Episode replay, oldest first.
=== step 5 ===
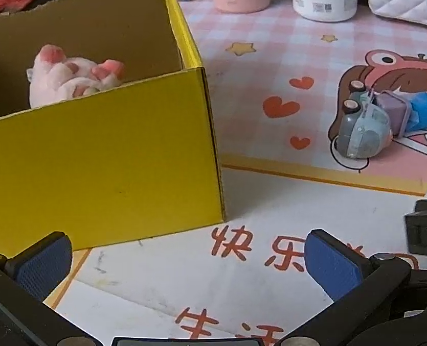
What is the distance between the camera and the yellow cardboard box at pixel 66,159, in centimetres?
about 19.0 centimeters
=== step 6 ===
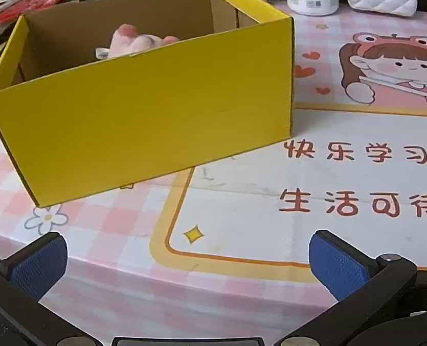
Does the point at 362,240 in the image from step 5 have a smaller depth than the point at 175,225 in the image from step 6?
yes
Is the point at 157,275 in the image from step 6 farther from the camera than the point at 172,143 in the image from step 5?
yes
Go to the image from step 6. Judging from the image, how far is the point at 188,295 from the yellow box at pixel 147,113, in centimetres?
about 13.5 centimeters
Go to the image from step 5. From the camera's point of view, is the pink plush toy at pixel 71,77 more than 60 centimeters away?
no
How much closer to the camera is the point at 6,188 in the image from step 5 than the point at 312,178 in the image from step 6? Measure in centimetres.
11.2 centimeters
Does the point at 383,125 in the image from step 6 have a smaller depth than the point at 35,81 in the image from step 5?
no
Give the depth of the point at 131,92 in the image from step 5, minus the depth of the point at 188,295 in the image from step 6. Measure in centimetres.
-8.0 centimeters
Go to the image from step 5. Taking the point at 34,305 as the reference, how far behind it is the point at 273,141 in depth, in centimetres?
about 23.4 centimeters
